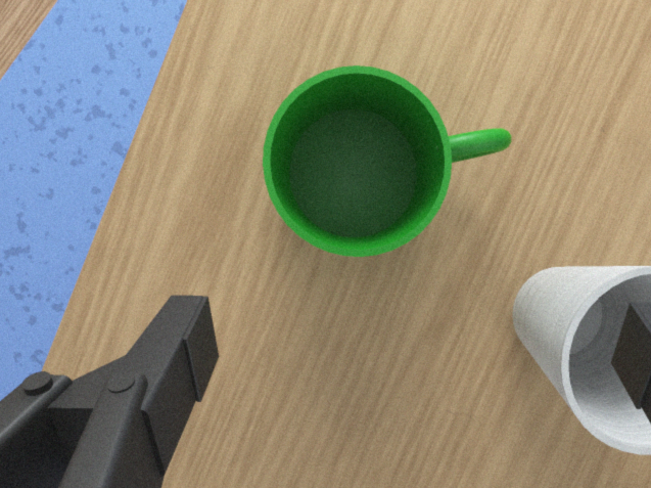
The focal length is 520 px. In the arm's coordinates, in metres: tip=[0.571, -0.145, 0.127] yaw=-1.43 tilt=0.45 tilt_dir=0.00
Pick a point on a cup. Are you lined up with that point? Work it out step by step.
Cup: at (597, 335)
Where the gripper would land: (372, 257)
Error right in the picture ≈ 0.132 m
Error up in the picture ≈ -0.044 m
Picture right, in the arm's axes = (cos(yaw), sin(yaw)) = (cos(-1.43), sin(-1.43)) = (0.140, -0.990)
Picture up, in the arm's axes = (-sin(yaw), cos(yaw)) = (0.990, 0.140)
Move = error right × picture right + error up × picture up = 0.132 × (0.140, -0.990) + (-0.044) × (0.990, 0.140) = (-0.025, -0.137) m
Target = tip + move = (0.571, -0.145) + (-0.025, -0.137) = (0.546, -0.282) m
Length of the move = √((-0.025)² + (-0.137)²) = 0.139 m
Lined up (within 0.02 m)? 0.139 ≥ 0.02, so no
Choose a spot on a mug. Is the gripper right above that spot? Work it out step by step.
Mug: at (363, 160)
Where the gripper would land: (372, 257)
Error right in the picture ≈ -0.006 m
Error up in the picture ≈ 0.055 m
Picture right, in the arm's axes = (cos(yaw), sin(yaw)) = (cos(-1.43), sin(-1.43)) = (0.140, -0.990)
Picture up, in the arm's axes = (-sin(yaw), cos(yaw)) = (0.990, 0.140)
Move = error right × picture right + error up × picture up = -0.006 × (0.140, -0.990) + 0.055 × (0.990, 0.140) = (0.054, 0.014) m
Target = tip + move = (0.571, -0.145) + (0.054, 0.014) = (0.625, -0.131) m
Length of the move = √(0.054² + 0.014²) = 0.056 m
Lined up (within 0.02 m)? 0.056 ≥ 0.02, so no
